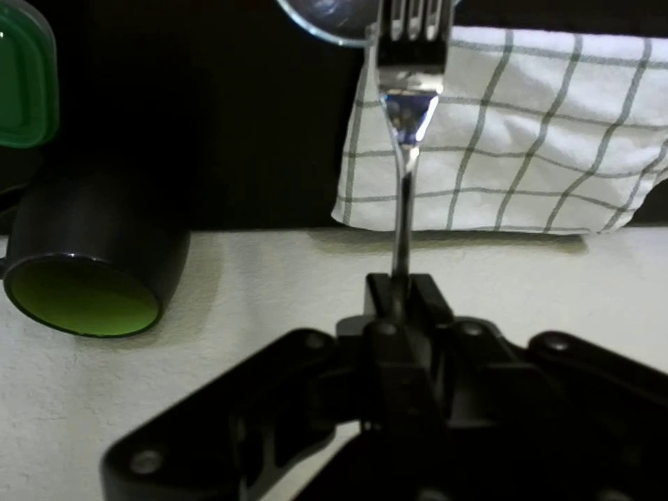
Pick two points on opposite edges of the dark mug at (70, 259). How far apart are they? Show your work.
Real span ≈ 11.1 cm
Edge pixels: (62, 329), (83, 153)
Span in pixels = √((83 − 62)² + (329 − 153)²) = 177 px
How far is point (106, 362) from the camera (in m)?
0.351
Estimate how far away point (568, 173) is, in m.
0.339
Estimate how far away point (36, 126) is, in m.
0.291
